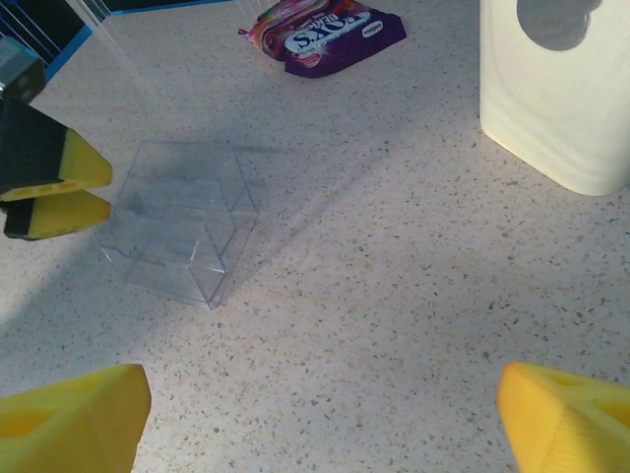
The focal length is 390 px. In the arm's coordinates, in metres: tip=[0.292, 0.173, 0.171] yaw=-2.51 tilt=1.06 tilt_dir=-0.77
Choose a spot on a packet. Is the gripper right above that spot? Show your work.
Packet: at (330, 30)
Where the gripper would land: (403, 444)
Offset right in the image ~ -0.018 m
Offset up in the image ~ 0.363 m
Image right, in the arm's axes = (cos(yaw), sin(yaw)) = (cos(-2.51), sin(-2.51)) = (-0.807, -0.590)
Image up, in the arm's axes = (-sin(yaw), cos(yaw)) = (0.590, -0.807)
Move = offset right * image right + offset up * image up = -0.018 * (-0.807, -0.590) + 0.363 * (0.590, -0.807) = (0.229, -0.282) m
Goal = tip + move = (0.292, 0.173) + (0.229, -0.282) = (0.521, -0.109) m
Distance to move = sqrt(0.229**2 + (-0.282)**2) = 0.363 m
Lined up (within 0.02 m)? 0.363 >= 0.02, so no
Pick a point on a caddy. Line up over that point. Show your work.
Caddy: at (556, 89)
Where the gripper would land: (403, 444)
Offset right in the image ~ 0.120 m
Offset up in the image ~ 0.169 m
Image right, in the arm's axes = (cos(yaw), sin(yaw)) = (cos(-2.51), sin(-2.51)) = (-0.807, -0.590)
Image up, in the arm's axes = (-sin(yaw), cos(yaw)) = (0.590, -0.807)
Move = offset right * image right + offset up * image up = 0.120 * (-0.807, -0.590) + 0.169 * (0.590, -0.807) = (0.003, -0.207) m
Goal = tip + move = (0.292, 0.173) + (0.003, -0.207) = (0.295, -0.034) m
Distance to move = sqrt(0.003**2 + (-0.207)**2) = 0.207 m
Lined up already (within 0.02 m)? 0.207 >= 0.02, so no
